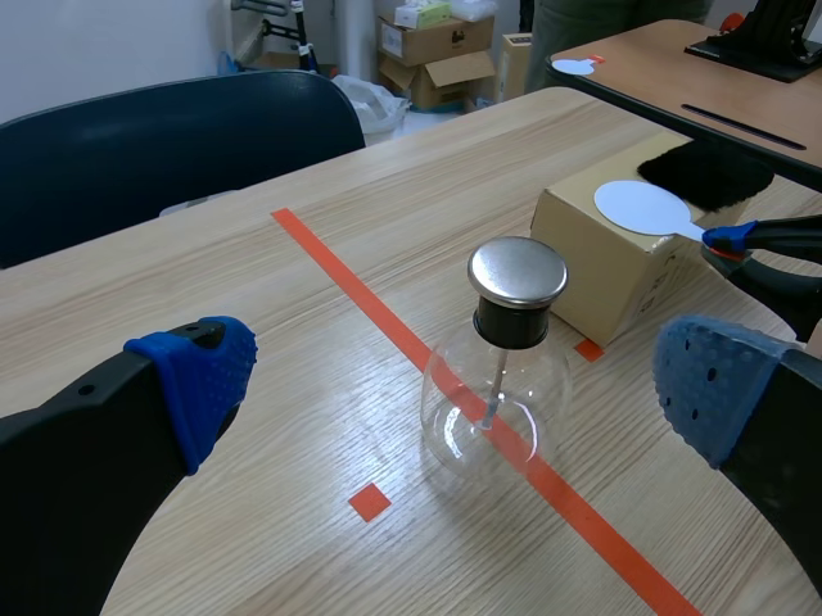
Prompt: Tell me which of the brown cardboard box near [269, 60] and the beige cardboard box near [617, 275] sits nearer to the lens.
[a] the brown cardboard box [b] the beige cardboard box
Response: b

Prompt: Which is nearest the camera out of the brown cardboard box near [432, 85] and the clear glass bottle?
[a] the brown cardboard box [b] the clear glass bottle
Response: b

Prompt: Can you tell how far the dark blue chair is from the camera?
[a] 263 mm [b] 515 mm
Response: b

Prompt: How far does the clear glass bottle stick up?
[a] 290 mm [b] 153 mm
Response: b

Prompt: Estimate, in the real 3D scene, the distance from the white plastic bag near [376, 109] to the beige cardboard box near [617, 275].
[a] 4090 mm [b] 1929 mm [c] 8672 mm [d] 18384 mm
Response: b

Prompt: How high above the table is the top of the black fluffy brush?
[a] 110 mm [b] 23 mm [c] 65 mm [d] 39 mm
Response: a

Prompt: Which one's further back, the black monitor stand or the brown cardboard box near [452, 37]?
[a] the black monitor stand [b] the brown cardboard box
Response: b

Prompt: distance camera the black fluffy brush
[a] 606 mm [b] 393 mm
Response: b

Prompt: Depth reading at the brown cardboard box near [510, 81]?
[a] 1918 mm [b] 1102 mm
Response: a

